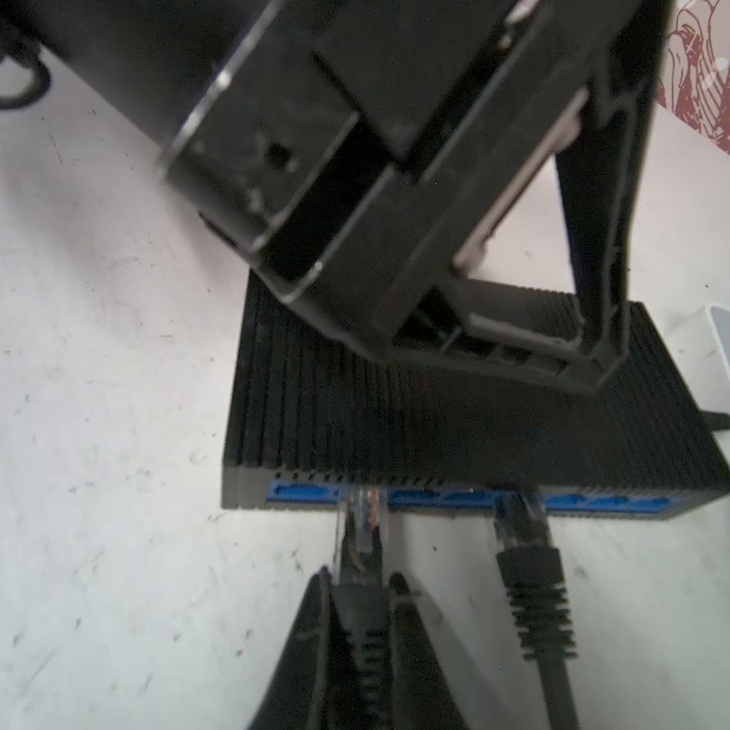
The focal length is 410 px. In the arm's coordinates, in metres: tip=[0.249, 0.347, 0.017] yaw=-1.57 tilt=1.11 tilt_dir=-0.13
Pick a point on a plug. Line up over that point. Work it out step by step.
Plug: pixel (361, 525)
Spot straight below the gripper: (352, 593)
Offset right in the image ≈ 0.000 m
Offset up in the image ≈ 0.012 m
Image right, in the arm's axes = (cos(yaw), sin(yaw)) = (cos(-1.57), sin(-1.57)) = (0.001, -1.000)
Image up, in the arm's axes = (-sin(yaw), cos(yaw)) = (1.000, 0.001)
Move = offset right × image right + offset up × image up = 0.000 × (0.001, -1.000) + 0.012 × (1.000, 0.001) = (0.012, 0.000) m
New position = tip + move = (0.249, 0.347) + (0.012, 0.000) = (0.261, 0.347) m
Distance to move = √(0.012² + 0.000²) = 0.012 m
Lined up already (within 0.02 m)? 0.012 < 0.02, so yes
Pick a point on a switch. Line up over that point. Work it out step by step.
Switch: pixel (407, 411)
Spot straight below the gripper: (352, 593)
Offset right in the image ≈ 0.010 m
Offset up in the image ≈ 0.037 m
Image right, in the arm's axes = (cos(yaw), sin(yaw)) = (cos(-1.57), sin(-1.57)) = (0.001, -1.000)
Image up, in the arm's axes = (-sin(yaw), cos(yaw)) = (1.000, 0.001)
Move = offset right × image right + offset up × image up = 0.010 × (0.001, -1.000) + 0.037 × (1.000, 0.001) = (0.037, -0.010) m
New position = tip + move = (0.249, 0.347) + (0.037, -0.010) = (0.286, 0.337) m
Distance to move = √(0.037² + (-0.010)²) = 0.038 m
Lined up already (within 0.02 m)? 0.038 ≥ 0.02, so no
